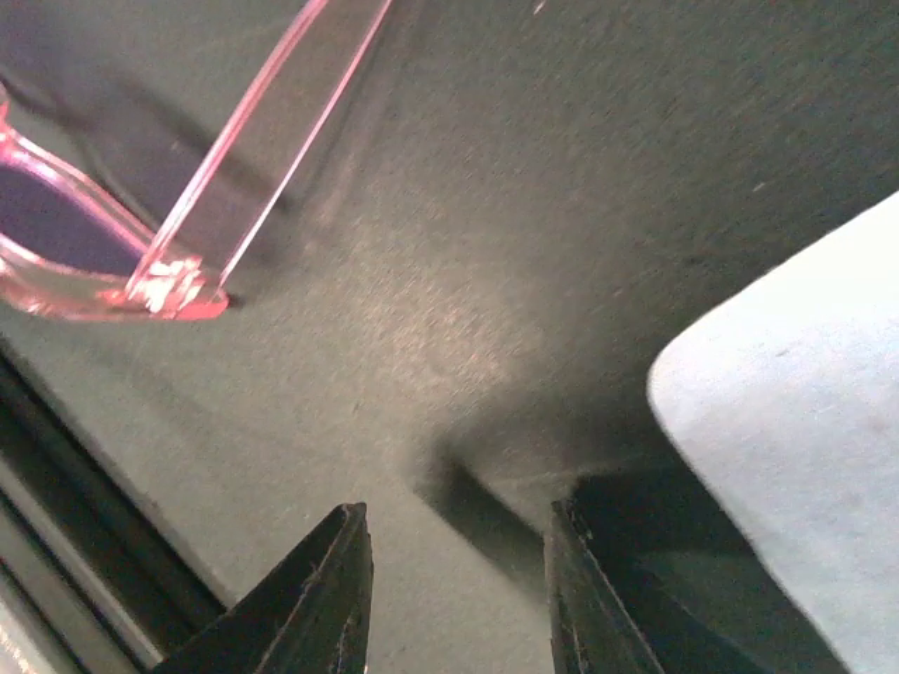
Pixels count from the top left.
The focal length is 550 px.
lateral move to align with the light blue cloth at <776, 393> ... 4 centimeters right
